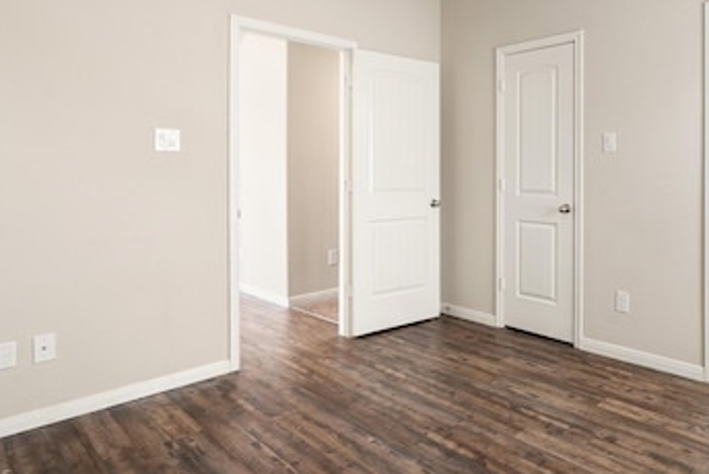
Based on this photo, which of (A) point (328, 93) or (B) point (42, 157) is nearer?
(B) point (42, 157)

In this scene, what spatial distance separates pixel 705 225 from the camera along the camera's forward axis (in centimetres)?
265

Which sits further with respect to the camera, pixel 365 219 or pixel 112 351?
pixel 365 219

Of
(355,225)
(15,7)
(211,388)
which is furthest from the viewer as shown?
(355,225)

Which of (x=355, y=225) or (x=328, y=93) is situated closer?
(x=355, y=225)

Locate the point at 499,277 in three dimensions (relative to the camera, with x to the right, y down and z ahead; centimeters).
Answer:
(113, 30, 400)

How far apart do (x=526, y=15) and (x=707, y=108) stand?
1.51m

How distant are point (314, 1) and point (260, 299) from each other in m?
2.82

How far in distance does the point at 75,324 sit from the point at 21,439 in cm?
52

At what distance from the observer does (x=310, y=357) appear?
370 cm

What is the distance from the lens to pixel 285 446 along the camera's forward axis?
8.49ft

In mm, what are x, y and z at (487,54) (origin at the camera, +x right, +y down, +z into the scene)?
(1035, -1421, 3898)

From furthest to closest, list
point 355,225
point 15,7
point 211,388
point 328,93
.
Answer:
1. point 328,93
2. point 355,225
3. point 211,388
4. point 15,7

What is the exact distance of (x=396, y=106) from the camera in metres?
4.01

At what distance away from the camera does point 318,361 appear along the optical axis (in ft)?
11.8

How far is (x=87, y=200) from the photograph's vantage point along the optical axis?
10.0 feet

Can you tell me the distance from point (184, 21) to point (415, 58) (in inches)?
67.4

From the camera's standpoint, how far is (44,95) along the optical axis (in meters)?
2.89

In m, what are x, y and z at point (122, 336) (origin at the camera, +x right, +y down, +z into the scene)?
(-1.14, 0.49, 3.22)

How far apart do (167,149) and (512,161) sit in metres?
2.25

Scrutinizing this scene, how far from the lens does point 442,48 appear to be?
4.30 meters

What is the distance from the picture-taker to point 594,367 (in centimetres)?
312

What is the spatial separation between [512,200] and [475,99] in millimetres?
874
